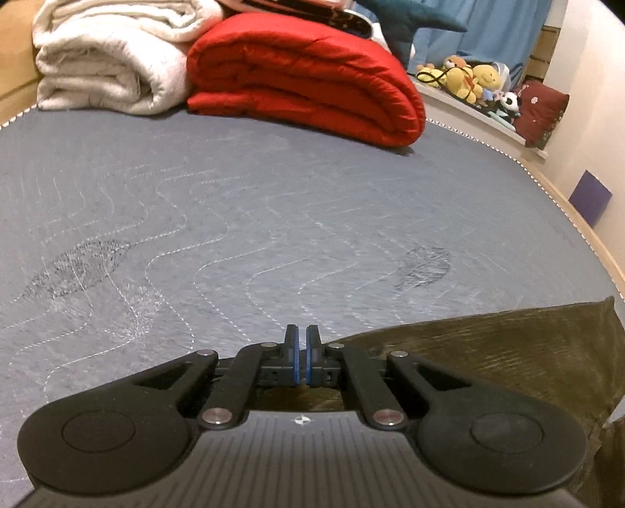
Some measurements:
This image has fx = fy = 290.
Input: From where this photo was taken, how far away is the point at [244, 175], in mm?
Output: 433 mm from the camera.
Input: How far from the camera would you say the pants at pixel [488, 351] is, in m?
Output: 0.265 m.
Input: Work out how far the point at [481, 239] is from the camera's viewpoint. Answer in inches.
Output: Somewhere near 18.5 in.
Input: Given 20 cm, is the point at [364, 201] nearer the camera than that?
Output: No.
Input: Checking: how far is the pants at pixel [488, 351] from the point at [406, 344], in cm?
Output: Roughly 11.4 cm in a straight line.
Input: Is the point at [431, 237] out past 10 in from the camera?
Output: Yes.
